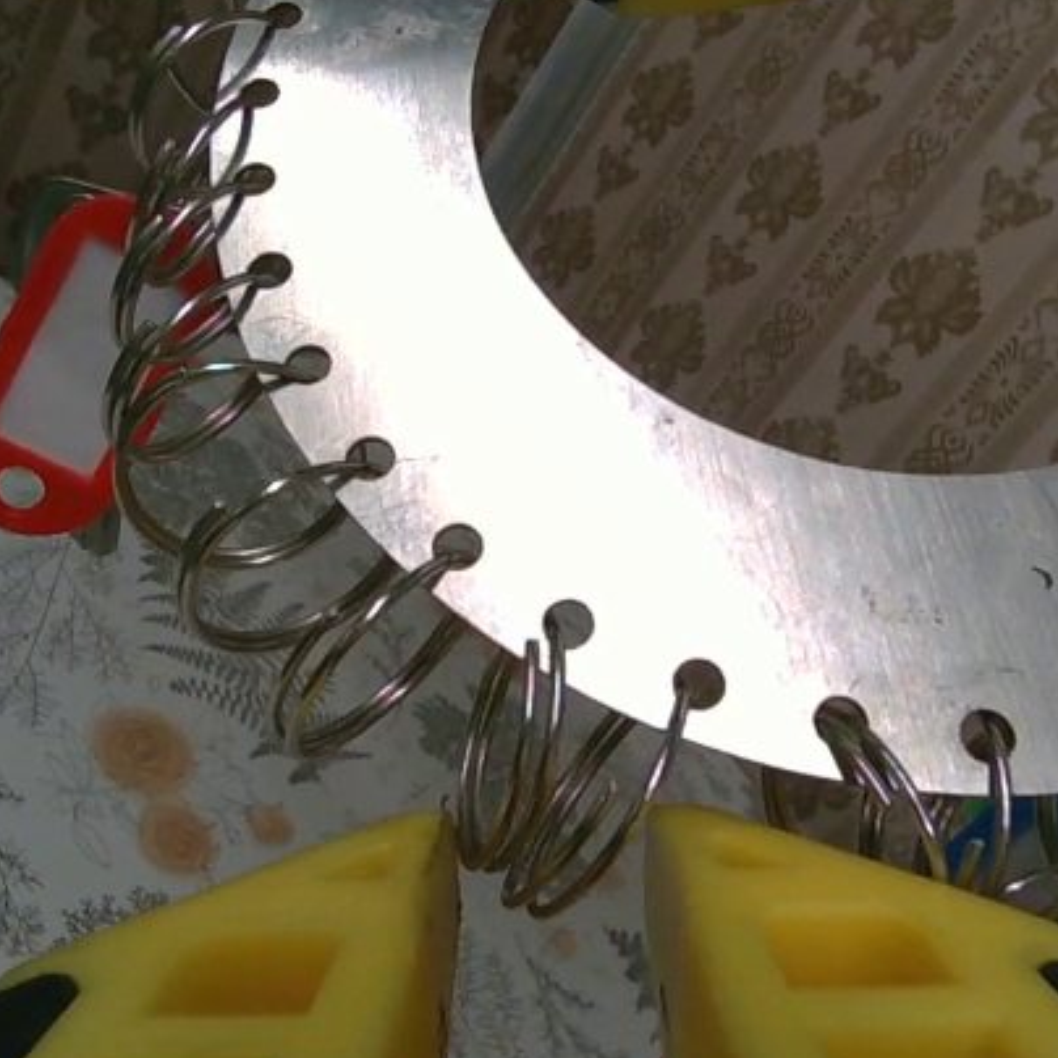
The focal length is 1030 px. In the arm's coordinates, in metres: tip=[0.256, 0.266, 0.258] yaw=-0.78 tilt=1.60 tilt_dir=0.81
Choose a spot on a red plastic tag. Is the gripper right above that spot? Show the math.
Red plastic tag: pixel (30, 464)
Where the gripper would land: (554, 855)
Error right in the picture ≈ -0.067 m
Error up in the picture ≈ 0.052 m
Picture right, in the arm's axes = (cos(yaw), sin(yaw)) = (cos(-0.78), sin(-0.78)) = (0.711, -0.703)
Picture up, in the arm's axes = (-sin(yaw), cos(yaw)) = (0.703, 0.711)
Move = error right × picture right + error up × picture up = -0.067 × (0.711, -0.703) + 0.052 × (0.703, 0.711) = (-0.011, 0.084) m
Target = tip + move = (0.256, 0.266) + (-0.011, 0.084) = (0.245, 0.350) m
Length of the move = √((-0.011)² + 0.084²) = 0.085 m
Lined up (within 0.02 m)? 0.085 ≥ 0.02, so no
